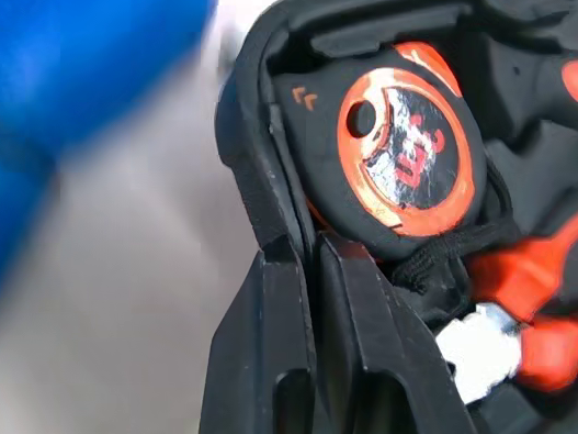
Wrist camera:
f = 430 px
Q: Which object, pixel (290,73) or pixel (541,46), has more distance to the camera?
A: pixel (541,46)
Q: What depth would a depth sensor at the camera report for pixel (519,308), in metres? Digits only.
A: 0.125
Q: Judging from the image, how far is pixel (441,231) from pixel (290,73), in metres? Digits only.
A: 0.057
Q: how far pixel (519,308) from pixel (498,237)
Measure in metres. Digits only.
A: 0.021
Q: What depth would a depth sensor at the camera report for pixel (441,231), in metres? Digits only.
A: 0.117
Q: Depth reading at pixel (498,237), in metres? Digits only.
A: 0.128
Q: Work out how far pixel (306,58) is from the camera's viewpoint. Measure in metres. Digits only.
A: 0.111
